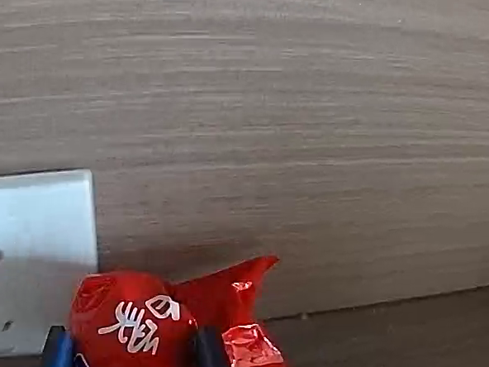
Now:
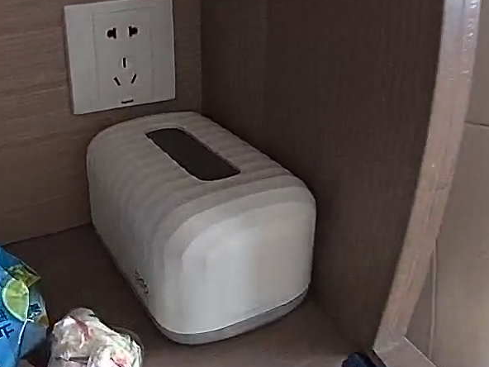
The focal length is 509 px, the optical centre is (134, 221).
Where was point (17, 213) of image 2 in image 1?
[447, 258]
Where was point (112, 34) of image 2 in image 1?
out of view
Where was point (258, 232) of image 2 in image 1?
out of view
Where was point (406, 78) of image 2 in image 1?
out of view
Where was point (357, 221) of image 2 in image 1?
out of view
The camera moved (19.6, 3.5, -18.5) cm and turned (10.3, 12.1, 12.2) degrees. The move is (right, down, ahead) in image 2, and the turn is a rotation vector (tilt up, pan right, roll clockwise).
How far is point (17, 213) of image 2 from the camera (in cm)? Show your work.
Same point in image 1: (447, 258)
Lens distortion: too large to triangulate
Depth by eye ≈ 40.3 cm
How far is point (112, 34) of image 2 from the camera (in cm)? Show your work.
Same point in image 1: out of view, so can't triangulate
Depth by eye ≈ 35.5 cm
